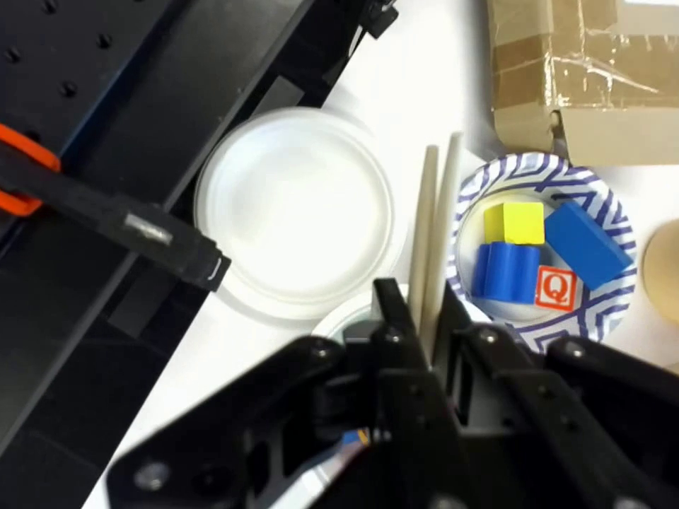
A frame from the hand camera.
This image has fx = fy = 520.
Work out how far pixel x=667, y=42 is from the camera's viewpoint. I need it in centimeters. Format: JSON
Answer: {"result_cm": 39.3}
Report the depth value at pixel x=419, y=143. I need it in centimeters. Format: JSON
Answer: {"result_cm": 40.0}
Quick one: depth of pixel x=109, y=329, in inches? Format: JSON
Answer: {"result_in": 41.6}
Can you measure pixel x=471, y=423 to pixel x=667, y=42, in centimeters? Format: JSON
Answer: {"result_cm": 39.2}
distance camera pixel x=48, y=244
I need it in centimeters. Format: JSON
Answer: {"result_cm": 21.4}
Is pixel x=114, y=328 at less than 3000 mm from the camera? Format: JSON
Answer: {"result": true}
